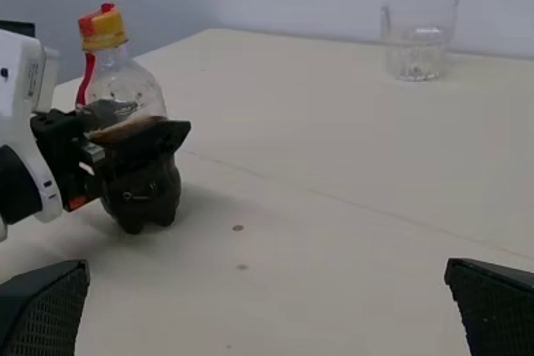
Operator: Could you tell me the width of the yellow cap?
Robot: 2.8 centimetres.
